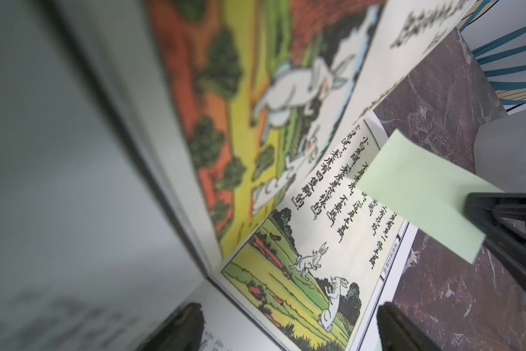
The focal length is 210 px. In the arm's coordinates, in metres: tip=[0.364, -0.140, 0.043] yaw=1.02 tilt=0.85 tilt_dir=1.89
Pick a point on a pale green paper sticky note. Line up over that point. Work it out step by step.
Pale green paper sticky note: pixel (409, 179)
Where the gripper would land: (259, 293)
Gap right in the picture ≈ 0.104 m
Gap up in the picture ≈ 0.066 m
Picture right, in the arm's axes = (cos(yaw), sin(yaw)) = (cos(1.02), sin(1.02)) = (0.523, 0.852)
Picture up, in the arm's axes = (-sin(yaw), cos(yaw)) = (-0.852, 0.523)
Move = gap right · picture right + gap up · picture up = 0.104 · (0.523, 0.852) + 0.066 · (-0.852, 0.523) = (-0.002, 0.123) m
New position = tip + move = (0.364, -0.140) + (-0.002, 0.123) = (0.362, -0.017) m
Distance to move = √((-0.002)² + 0.123²) = 0.123 m
Lined up before the move (within 0.02 m)? 0.123 ≥ 0.02, so no
